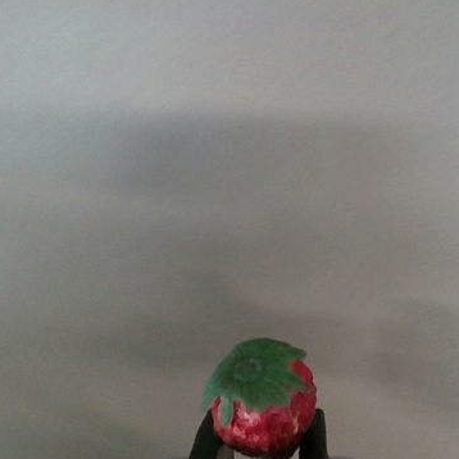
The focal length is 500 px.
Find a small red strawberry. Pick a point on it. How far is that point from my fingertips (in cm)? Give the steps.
Where the fingertips would meet: at (265, 435), depth ≈ 16.4 cm
Small red strawberry: at (259, 394), depth ≈ 13.8 cm
Forward = object depth − fingertip depth = 13.8 − 16.4 = -2.6 cm
Right of the fingertips ≈ 0.0 cm
Down from the fingertips ≈ -2.1 cm
Total distance = √(forward² + right² + down²) = √((-2.6)² + 0.0² + (-2.1)²) = 3.3 cm
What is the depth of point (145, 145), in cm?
22.2
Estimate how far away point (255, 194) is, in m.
0.216
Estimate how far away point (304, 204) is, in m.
0.212
